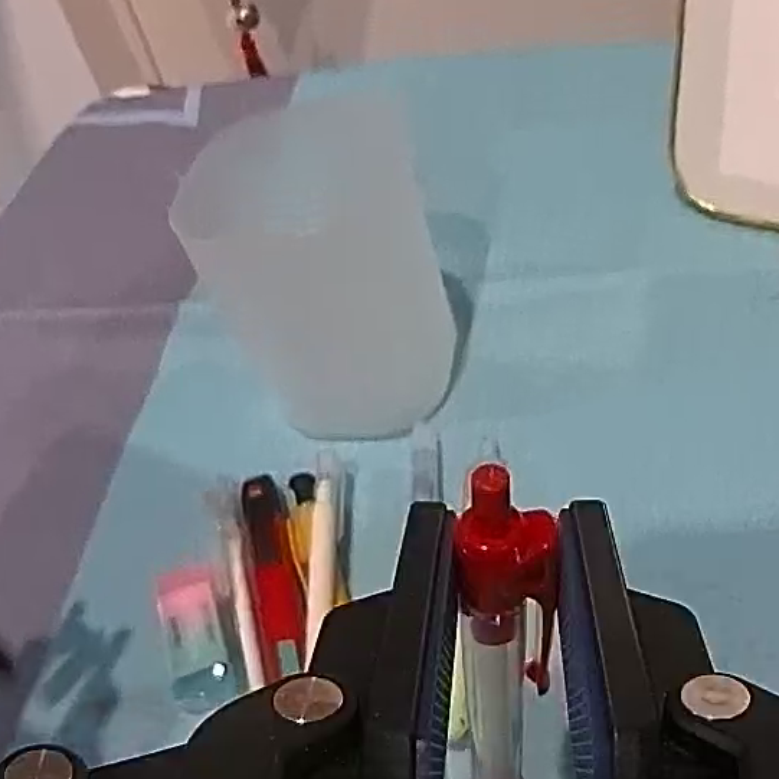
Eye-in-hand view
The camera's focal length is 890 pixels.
Input: I'd like to know which is nearer the camera: the red pen at (507,552) or the frosted plastic cup at (339,233).
Output: the red pen
Input: What's the physical length of the frosted plastic cup at (339,233)? Use metres.
Output: 0.113m
Input: For a two-finger grasp, how wide is the frosted plastic cup at (339,233)? Use metres.
Output: 0.072m
